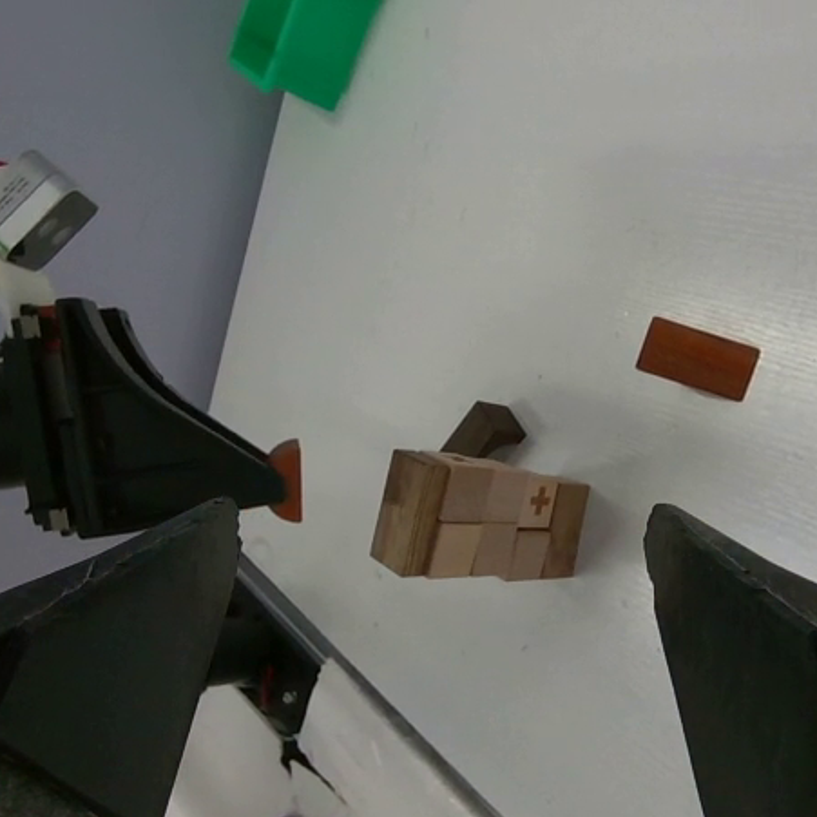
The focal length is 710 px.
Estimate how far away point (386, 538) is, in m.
0.367
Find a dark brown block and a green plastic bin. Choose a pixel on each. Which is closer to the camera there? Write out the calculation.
Dark brown block: at (687, 355), depth ≈ 37.5 cm
Green plastic bin: at (296, 44), depth ≈ 65.5 cm
Comparison: 37.5 < 65.5
Closer: dark brown block
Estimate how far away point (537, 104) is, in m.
0.512
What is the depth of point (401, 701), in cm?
55.1
